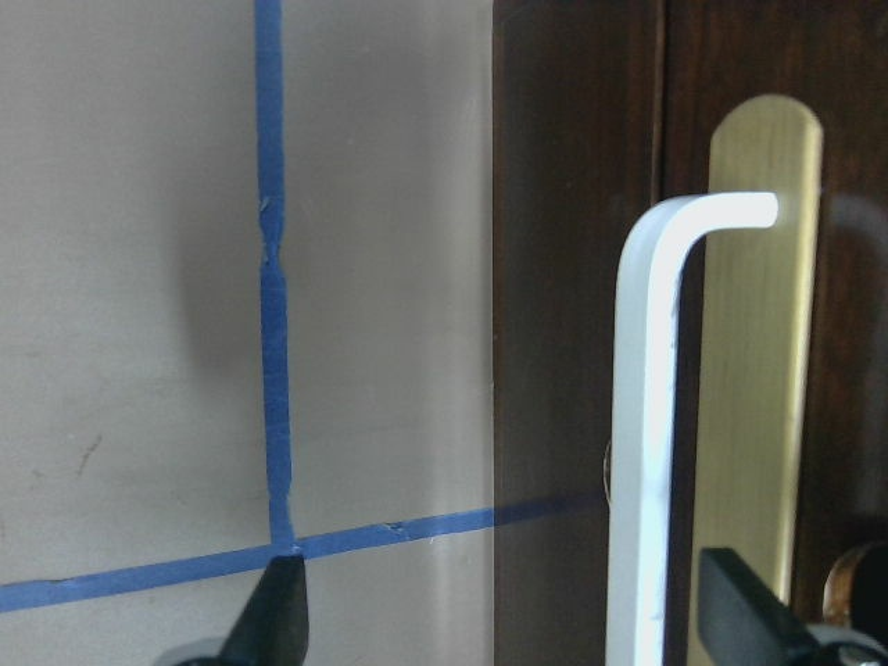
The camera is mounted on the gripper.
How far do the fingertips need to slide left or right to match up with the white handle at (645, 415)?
1.2 inches right
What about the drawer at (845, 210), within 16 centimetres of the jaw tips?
yes
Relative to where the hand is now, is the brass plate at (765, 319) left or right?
right
